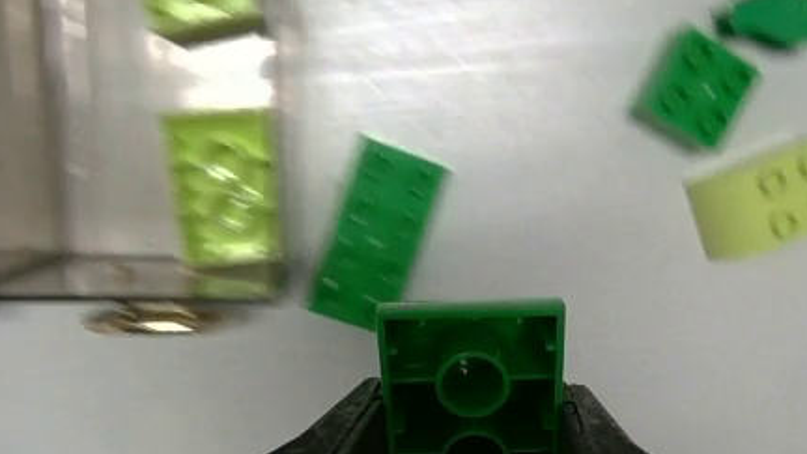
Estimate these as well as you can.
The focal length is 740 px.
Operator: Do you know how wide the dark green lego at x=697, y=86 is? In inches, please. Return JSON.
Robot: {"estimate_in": 1.2}
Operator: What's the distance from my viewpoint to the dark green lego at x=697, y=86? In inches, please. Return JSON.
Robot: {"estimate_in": 9.8}
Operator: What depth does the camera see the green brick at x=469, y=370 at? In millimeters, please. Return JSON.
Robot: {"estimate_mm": 131}
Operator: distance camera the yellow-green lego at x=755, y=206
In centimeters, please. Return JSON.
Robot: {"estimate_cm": 26.2}
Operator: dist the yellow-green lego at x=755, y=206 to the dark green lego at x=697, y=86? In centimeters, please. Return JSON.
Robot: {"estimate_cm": 4.7}
